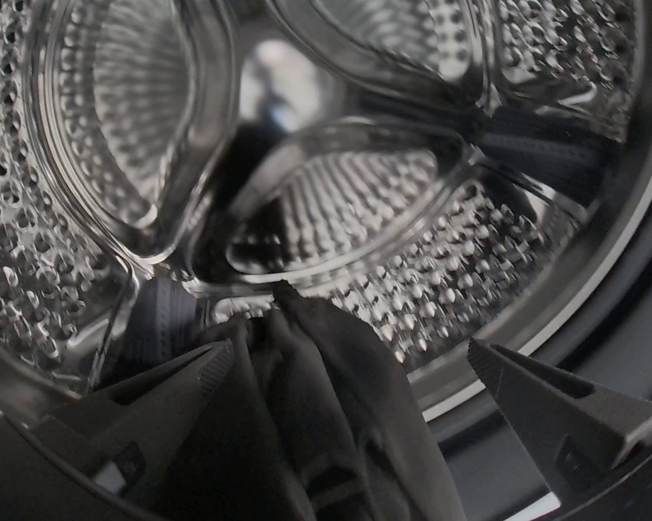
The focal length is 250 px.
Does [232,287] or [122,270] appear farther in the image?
[232,287]

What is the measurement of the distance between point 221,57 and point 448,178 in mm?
298

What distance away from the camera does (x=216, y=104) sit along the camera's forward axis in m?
0.16

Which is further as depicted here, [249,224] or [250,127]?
[249,224]

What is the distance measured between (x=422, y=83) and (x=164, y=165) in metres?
0.27

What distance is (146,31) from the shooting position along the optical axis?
0.11 m

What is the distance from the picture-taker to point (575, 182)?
5.78 inches

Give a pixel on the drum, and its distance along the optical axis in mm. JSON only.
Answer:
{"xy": [288, 89], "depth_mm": 167}

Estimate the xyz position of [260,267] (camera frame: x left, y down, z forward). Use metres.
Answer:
(0.082, 0.010, 0.310)

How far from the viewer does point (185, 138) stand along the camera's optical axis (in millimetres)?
182

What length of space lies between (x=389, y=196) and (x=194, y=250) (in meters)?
0.24

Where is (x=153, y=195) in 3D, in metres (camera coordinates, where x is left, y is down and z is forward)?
(0.174, -0.059, 0.218)

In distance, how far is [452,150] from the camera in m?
0.28

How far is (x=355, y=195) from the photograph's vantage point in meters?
0.29

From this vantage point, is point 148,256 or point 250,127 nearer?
point 250,127

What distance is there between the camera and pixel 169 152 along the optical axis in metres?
0.19

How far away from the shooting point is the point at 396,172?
0.933ft

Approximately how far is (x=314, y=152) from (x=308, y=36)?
10.3cm
